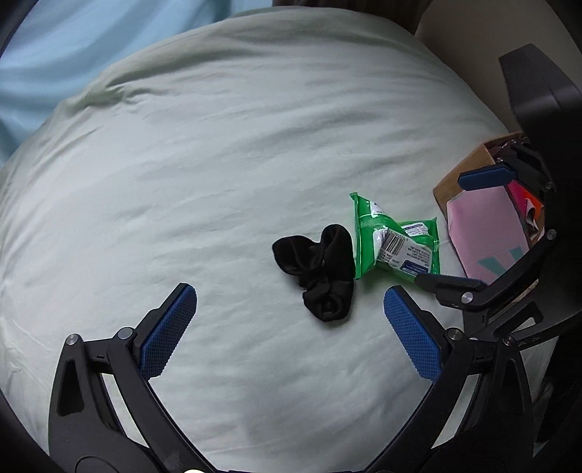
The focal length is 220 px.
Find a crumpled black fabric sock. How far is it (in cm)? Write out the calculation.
Pixel: (318, 271)
Edge pixels: (310, 239), (332, 321)
Apparent span = √((332 − 310)² + (321 − 239)²) = 85 px
Actual span ≈ 6.9 cm
Distance from the camera = focal length × actual span / apparent span = 220 × 6.9 / 85 = 17.9 cm
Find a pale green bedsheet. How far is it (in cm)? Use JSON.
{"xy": [218, 164], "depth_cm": 22.4}
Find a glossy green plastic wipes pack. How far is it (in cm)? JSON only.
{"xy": [397, 240], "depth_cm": 16.9}
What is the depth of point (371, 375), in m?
0.17
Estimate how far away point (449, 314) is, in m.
0.19
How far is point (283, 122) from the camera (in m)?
0.25
